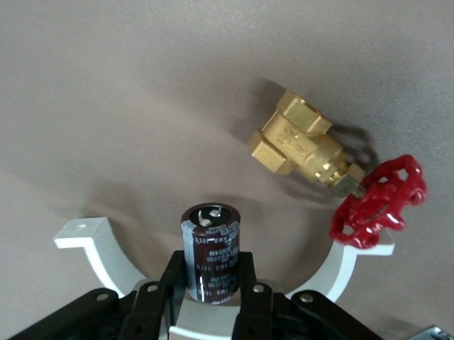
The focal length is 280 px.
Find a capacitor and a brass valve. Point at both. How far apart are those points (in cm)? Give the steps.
Capacitor: at (211, 249), depth ~ 13.4 cm
Brass valve: at (301, 144), depth ~ 12.7 cm
Offset in the image plane ~ 6.6 cm
Depth offset = 13.4 - 12.7 = 0.7 cm
Distance = sqrt(offset in the image plane**2 + depth offset**2) = sqrt(6.6**2 + 0.7**2) = 6.6 cm
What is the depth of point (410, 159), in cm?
12.0
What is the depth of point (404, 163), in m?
0.12
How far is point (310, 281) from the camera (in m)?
0.19
